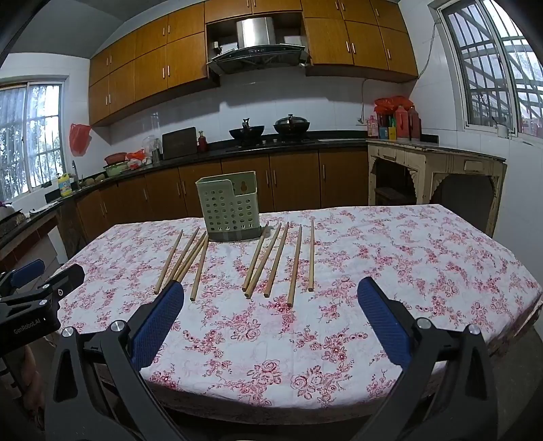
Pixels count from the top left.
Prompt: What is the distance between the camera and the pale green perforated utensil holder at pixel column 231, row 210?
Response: Its depth is about 17.9 inches.

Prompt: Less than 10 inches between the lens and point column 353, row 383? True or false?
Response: true

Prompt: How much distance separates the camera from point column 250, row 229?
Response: 18.8 inches or so.

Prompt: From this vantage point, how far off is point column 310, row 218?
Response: Close to 22.0 inches.

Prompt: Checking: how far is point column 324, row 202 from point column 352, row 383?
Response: About 62.0 inches apart.

